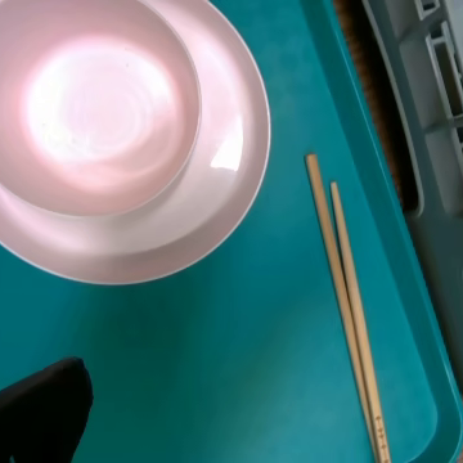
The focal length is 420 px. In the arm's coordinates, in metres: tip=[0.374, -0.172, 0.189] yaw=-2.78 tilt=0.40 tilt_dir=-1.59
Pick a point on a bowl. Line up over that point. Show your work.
Bowl: at (79, 94)
Where the gripper would land: (245, 258)
Error right in the picture ≈ -0.101 m
Error up in the picture ≈ 0.101 m
Picture right, in the arm's axes = (cos(yaw), sin(yaw)) = (cos(-2.78), sin(-2.78)) = (-0.935, -0.354)
Picture up, in the arm's axes = (-sin(yaw), cos(yaw)) = (0.354, -0.935)
Move = error right · picture right + error up · picture up = -0.101 · (-0.935, -0.354) + 0.101 · (0.354, -0.935) = (0.130, -0.059) m
Goal = tip + move = (0.374, -0.172) + (0.130, -0.059) = (0.504, -0.231) m
Length of the move = √(0.130² + (-0.059)²) = 0.143 m
Lined up before moving (within 0.02 m)? 0.143 ≥ 0.02, so no
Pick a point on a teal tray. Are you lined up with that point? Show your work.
Teal tray: at (210, 346)
Where the gripper would land: (245, 258)
Error right in the picture ≈ -0.024 m
Error up in the picture ≈ -0.060 m
Picture right, in the arm's axes = (cos(yaw), sin(yaw)) = (cos(-2.78), sin(-2.78)) = (-0.935, -0.354)
Picture up, in the arm's axes = (-sin(yaw), cos(yaw)) = (0.354, -0.935)
Move = error right · picture right + error up · picture up = -0.024 · (-0.935, -0.354) + (-0.060) · (0.354, -0.935) = (0.001, 0.065) m
Goal = tip + move = (0.374, -0.172) + (0.001, 0.065) = (0.375, -0.107) m
Length of the move = √(0.001² + 0.065²) = 0.065 m
Lined up (within 0.02 m)? 0.065 ≥ 0.02, so no
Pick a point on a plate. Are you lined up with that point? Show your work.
Plate: at (130, 248)
Where the gripper would land: (245, 258)
Error right in the picture ≈ -0.073 m
Error up in the picture ≈ 0.007 m
Picture right, in the arm's axes = (cos(yaw), sin(yaw)) = (cos(-2.78), sin(-2.78)) = (-0.935, -0.354)
Picture up, in the arm's axes = (-sin(yaw), cos(yaw)) = (0.354, -0.935)
Move = error right · picture right + error up · picture up = -0.073 · (-0.935, -0.354) + 0.007 · (0.354, -0.935) = (0.071, 0.019) m
Goal = tip + move = (0.374, -0.172) + (0.071, 0.019) = (0.445, -0.153) m
Length of the move = √(0.071² + 0.019²) = 0.073 m
Lined up (within 0.02 m)? 0.073 ≥ 0.02, so no
